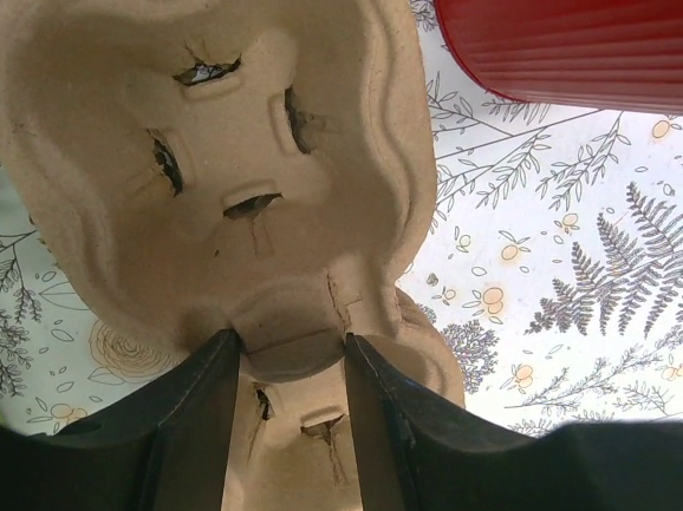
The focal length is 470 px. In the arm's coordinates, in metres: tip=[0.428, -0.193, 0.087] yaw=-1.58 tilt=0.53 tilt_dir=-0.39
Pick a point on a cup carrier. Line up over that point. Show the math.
Cup carrier: at (209, 177)
Spot straight below the gripper: (291, 343)
Gap right in the picture: about -0.022 m
Gap up in the picture: about 0.050 m
Picture right, in the arm's axes = (cos(yaw), sin(yaw)) = (cos(-1.58), sin(-1.58)) = (-0.009, -1.000)
Picture up, in the arm's axes = (-sin(yaw), cos(yaw)) = (1.000, -0.009)
Move = gap right * picture right + gap up * picture up = -0.022 * (-0.009, -1.000) + 0.050 * (1.000, -0.009) = (0.050, 0.022) m
New position = tip + move = (0.428, -0.193) + (0.050, 0.022) = (0.478, -0.171) m
Distance to move = sqrt(0.050^2 + 0.022^2) = 0.055 m
Lined up to begin with (within 0.02 m)? 0.055 >= 0.02, so no
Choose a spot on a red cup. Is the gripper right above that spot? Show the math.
Red cup: at (565, 47)
Spot straight below the gripper: (291, 343)
Gap right in the picture: about 0.076 m
Gap up in the picture: about 0.088 m
Picture right, in the arm's axes = (cos(yaw), sin(yaw)) = (cos(-1.58), sin(-1.58)) = (-0.009, -1.000)
Picture up, in the arm's axes = (-sin(yaw), cos(yaw)) = (1.000, -0.009)
Move = gap right * picture right + gap up * picture up = 0.076 * (-0.009, -1.000) + 0.088 * (1.000, -0.009) = (0.087, -0.077) m
New position = tip + move = (0.428, -0.193) + (0.087, -0.077) = (0.515, -0.270) m
Distance to move = sqrt(0.087^2 + (-0.077)^2) = 0.116 m
Lined up (within 0.02 m)? 0.116 >= 0.02, so no
